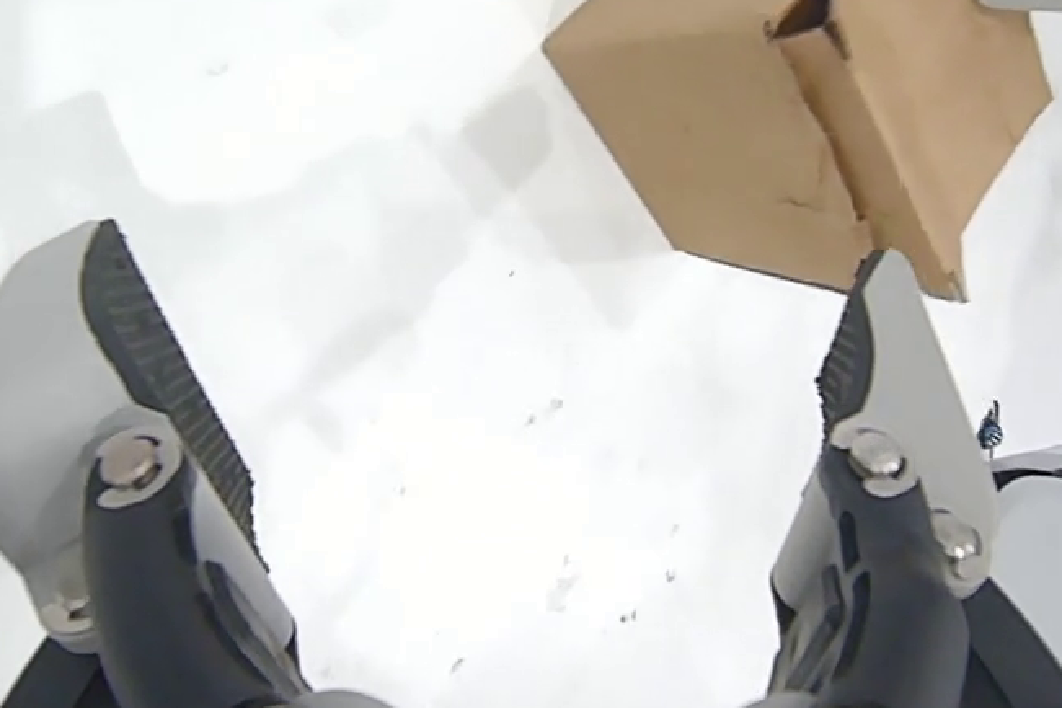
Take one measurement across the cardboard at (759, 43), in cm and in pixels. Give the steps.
Physical span ≈ 12.8 cm
Edge pixels: (552, 37), (1038, 52)
Apparent span = √((1038 - 552)² + (52 - 37)²) = 486 px
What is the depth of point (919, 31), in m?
0.17
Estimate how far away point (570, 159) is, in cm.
22.1
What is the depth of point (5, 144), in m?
0.15
